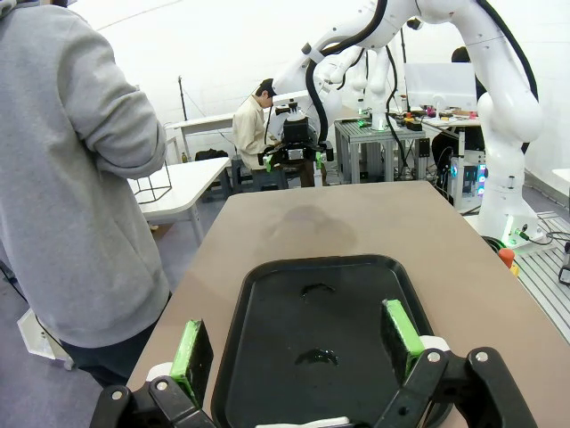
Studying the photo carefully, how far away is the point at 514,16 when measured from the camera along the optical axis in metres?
2.055

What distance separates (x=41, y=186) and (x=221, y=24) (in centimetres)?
345.9

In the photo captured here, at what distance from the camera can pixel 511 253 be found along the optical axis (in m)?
0.543

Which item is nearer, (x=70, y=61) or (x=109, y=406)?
(x=109, y=406)

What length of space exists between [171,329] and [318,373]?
0.768 ft

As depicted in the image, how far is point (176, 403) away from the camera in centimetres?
8.6

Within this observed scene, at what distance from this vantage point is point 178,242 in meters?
2.514

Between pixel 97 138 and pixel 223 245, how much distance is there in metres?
0.348

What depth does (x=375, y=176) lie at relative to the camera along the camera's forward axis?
2798mm

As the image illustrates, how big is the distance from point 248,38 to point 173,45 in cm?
88.6

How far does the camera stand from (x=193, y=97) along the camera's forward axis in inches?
135.52

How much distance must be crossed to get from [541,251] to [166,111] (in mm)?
3806

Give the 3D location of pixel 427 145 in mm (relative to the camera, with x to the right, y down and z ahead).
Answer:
(1060, -554, 2221)

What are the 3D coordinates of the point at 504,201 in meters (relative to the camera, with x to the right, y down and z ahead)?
(0.544, -0.044, 0.677)

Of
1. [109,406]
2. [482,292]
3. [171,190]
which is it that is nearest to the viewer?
[109,406]

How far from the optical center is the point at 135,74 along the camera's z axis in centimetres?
331.8

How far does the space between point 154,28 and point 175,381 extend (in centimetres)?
402.3

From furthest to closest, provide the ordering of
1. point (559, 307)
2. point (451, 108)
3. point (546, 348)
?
1. point (451, 108)
2. point (559, 307)
3. point (546, 348)

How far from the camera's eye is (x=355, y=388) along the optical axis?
12.81 inches

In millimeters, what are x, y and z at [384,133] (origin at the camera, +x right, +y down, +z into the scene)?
(683, -603, 2132)

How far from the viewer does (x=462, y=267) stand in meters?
0.498

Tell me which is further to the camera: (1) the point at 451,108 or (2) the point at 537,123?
(1) the point at 451,108

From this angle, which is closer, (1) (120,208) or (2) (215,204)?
(1) (120,208)
